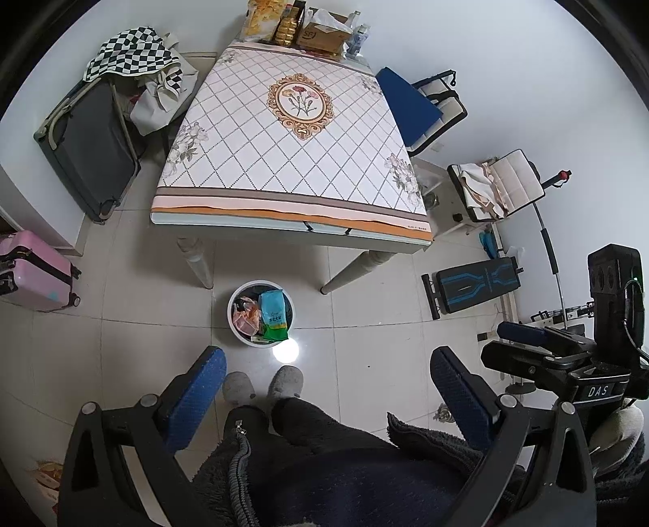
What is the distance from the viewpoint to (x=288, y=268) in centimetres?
125.2

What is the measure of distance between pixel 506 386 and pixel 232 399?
218.6 cm

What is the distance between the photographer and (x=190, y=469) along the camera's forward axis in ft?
2.477

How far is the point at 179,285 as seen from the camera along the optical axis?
1.020 metres

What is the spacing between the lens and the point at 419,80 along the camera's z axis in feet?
3.578

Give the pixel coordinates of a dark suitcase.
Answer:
(89, 150)

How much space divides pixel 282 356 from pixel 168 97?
1.347m

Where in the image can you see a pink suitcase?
(34, 272)

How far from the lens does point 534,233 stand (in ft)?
5.255

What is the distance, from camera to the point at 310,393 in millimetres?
1100

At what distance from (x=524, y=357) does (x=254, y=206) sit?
496 mm

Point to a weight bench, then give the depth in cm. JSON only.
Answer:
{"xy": [470, 288], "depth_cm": 153.0}

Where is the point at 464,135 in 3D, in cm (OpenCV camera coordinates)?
(107.2, -109.7, 150.8)

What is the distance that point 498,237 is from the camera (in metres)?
1.960

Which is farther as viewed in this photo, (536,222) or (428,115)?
(536,222)

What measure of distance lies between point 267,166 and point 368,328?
102.4 centimetres

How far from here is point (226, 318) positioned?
1.065 m

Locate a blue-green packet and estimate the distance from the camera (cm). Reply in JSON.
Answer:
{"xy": [274, 315], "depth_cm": 86.5}

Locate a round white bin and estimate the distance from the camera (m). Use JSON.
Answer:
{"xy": [231, 303], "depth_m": 0.842}

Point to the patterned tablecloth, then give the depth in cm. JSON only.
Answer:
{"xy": [284, 162], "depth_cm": 54.4}

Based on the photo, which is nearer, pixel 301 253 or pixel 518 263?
pixel 301 253

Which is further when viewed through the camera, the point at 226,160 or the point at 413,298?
the point at 413,298

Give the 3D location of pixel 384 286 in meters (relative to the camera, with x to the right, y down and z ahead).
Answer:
(0.336, 0.066, 1.438)
